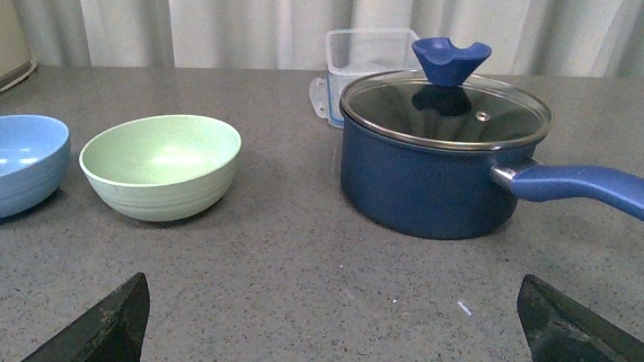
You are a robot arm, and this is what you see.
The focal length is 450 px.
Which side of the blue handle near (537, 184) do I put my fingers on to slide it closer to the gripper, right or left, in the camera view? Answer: right
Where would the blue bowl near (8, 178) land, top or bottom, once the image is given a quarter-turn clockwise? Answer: top
